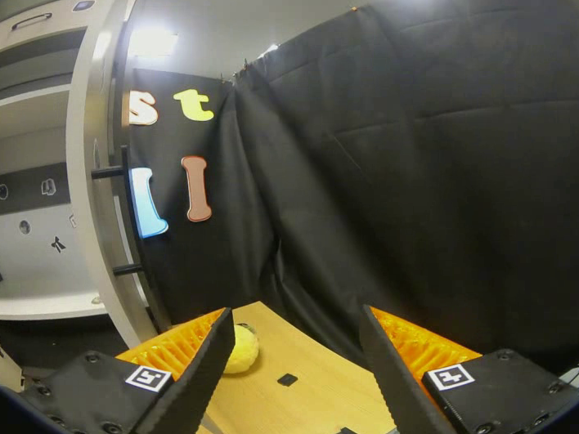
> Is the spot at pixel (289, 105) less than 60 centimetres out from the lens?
No
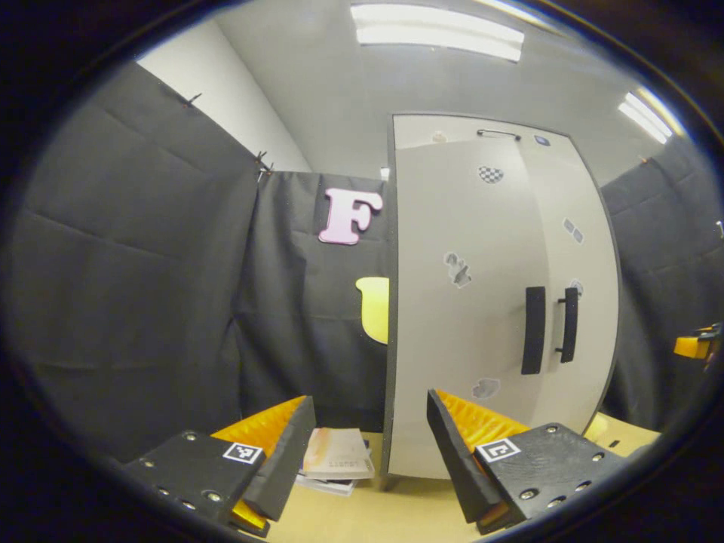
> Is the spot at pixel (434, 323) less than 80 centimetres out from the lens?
Yes
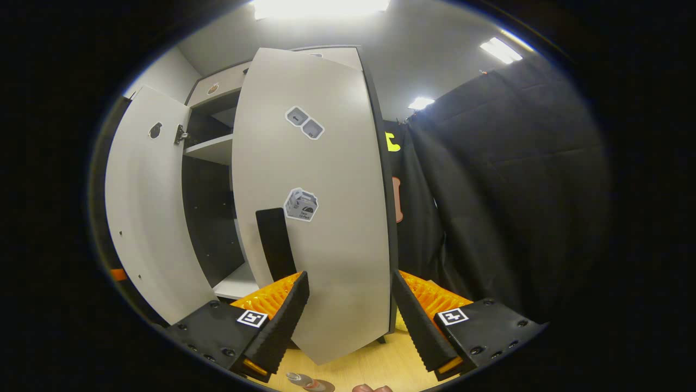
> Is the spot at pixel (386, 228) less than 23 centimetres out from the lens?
No
